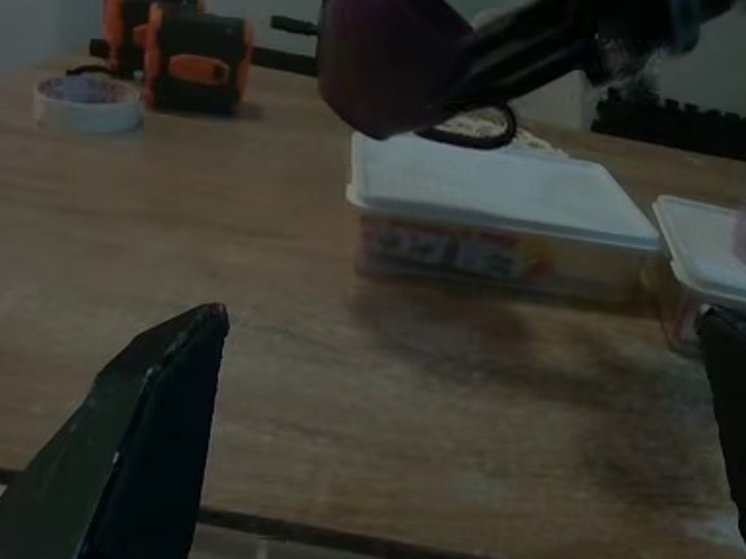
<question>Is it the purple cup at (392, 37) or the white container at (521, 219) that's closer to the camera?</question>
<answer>The purple cup.</answer>
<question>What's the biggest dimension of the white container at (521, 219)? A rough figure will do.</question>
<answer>7 inches.</answer>
